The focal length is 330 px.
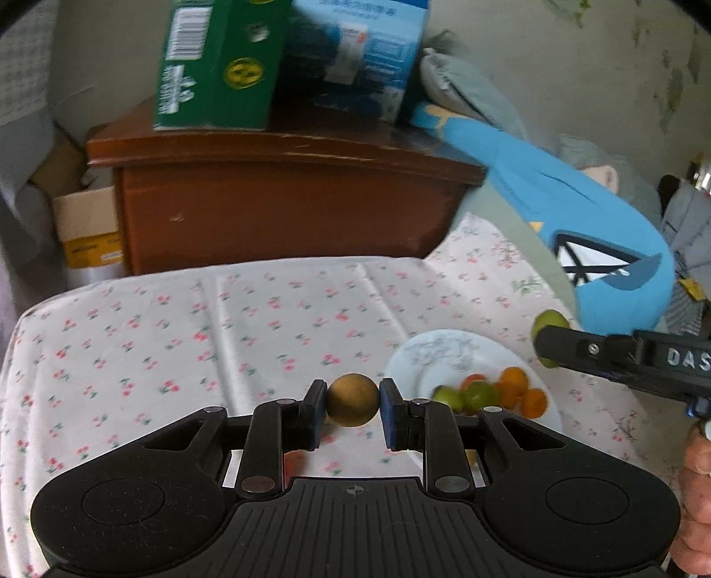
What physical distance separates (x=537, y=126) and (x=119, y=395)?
118.0cm

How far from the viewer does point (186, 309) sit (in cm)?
32.0

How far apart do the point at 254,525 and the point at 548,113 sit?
1.19 meters

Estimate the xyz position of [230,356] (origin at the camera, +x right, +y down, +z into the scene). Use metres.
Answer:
(-0.119, 0.047, 0.296)

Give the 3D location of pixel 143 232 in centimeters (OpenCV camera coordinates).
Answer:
(-24.1, -8.4, 31.3)

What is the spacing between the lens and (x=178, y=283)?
13.44 inches

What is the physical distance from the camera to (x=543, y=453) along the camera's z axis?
0.214ft

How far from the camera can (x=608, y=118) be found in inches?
34.08

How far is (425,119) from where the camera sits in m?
0.53

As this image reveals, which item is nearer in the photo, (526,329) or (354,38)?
(526,329)

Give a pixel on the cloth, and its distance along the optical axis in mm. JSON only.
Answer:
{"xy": [200, 329], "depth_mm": 308}

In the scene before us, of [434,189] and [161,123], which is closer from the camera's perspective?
[161,123]

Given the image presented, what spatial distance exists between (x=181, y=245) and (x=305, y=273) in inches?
6.24

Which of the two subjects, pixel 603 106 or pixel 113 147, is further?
pixel 603 106

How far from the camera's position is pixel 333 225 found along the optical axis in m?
0.42

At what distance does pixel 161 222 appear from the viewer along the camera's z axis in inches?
12.45

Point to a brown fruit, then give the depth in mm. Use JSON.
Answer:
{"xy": [353, 400], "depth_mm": 138}

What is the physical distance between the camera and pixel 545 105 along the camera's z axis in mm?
787

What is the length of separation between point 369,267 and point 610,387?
1.155 ft
